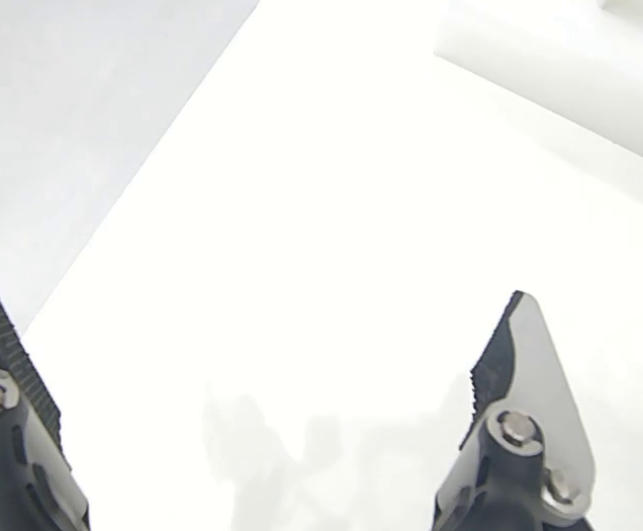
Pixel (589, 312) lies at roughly 26 cm from the camera.
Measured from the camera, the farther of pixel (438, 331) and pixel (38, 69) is pixel (38, 69).
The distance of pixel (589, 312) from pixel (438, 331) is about 8 cm.
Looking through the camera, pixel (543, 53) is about 28 cm away.
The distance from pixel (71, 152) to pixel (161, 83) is 28 cm.
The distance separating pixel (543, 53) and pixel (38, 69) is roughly 136 cm.
